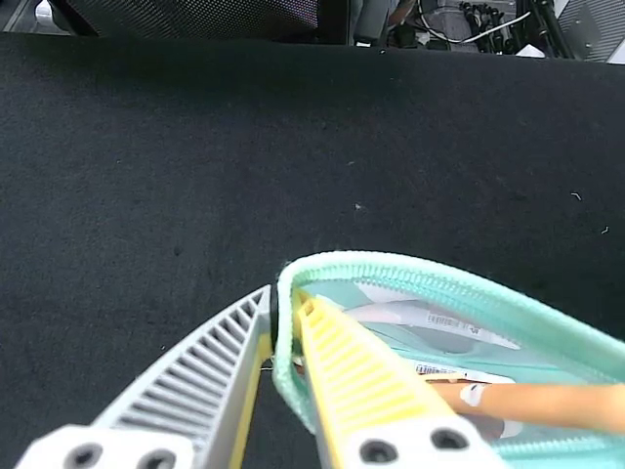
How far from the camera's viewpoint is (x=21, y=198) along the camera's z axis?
300 millimetres

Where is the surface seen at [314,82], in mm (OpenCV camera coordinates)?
(9, -108, 327)

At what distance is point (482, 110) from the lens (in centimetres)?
32.3

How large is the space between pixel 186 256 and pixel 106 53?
0.170m

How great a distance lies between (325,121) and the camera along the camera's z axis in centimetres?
31.9

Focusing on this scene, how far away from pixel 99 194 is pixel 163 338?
0.107 meters

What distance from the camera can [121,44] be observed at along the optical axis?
33.4 centimetres

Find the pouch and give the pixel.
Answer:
(411, 274)

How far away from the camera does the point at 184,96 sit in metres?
0.324

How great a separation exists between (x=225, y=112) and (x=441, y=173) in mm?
159

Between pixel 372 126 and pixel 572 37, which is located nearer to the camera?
pixel 372 126

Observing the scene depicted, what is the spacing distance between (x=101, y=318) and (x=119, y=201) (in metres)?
0.077

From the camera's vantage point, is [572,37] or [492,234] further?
[572,37]

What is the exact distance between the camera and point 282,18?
1.281ft

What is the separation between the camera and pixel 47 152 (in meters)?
0.309

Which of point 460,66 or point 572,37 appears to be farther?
point 572,37

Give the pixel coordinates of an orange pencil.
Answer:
[547, 404]

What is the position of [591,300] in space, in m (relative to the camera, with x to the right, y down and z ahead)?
(0.184, 0.045, 0.284)

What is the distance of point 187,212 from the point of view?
0.978 ft
